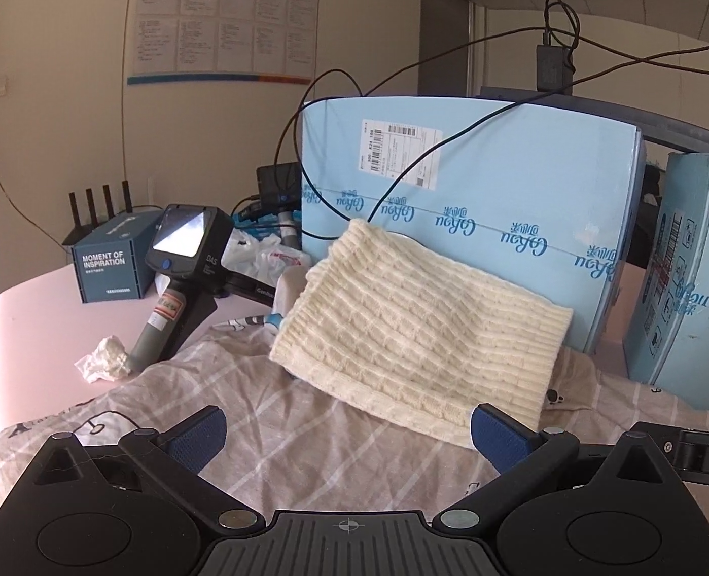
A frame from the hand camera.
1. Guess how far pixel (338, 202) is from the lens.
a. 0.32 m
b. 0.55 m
b
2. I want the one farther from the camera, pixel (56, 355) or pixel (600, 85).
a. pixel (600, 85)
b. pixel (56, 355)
a
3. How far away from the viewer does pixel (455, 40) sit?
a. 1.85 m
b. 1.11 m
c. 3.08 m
c
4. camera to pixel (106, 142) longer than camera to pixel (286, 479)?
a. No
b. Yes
b
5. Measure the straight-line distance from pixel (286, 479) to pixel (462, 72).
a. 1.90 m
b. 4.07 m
b
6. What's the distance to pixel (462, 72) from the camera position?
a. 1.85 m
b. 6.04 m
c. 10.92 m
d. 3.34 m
d
